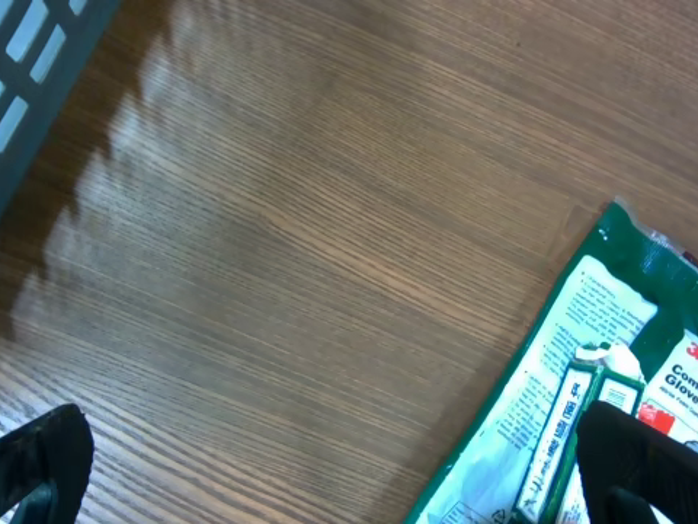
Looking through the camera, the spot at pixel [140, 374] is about 25.3 centimeters away.
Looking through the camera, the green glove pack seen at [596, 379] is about 26.3 centimeters away.
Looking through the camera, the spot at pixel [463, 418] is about 27.2 centimeters away.
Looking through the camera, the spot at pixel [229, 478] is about 25.4 centimeters away.
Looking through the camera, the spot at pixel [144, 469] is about 24.9 centimeters away.
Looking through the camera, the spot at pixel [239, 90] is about 27.3 centimeters away.
